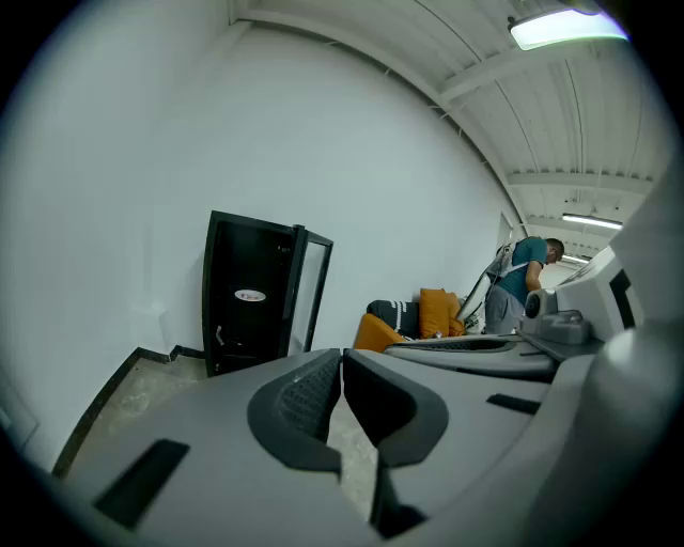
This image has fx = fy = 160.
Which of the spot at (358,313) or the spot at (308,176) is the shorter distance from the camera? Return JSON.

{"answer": "spot at (308,176)"}

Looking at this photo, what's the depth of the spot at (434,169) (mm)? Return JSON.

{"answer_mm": 1325}

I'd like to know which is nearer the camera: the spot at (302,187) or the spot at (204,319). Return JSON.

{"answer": "spot at (204,319)"}

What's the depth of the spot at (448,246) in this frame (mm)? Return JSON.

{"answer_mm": 1582}

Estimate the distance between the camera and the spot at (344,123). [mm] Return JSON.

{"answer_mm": 947}

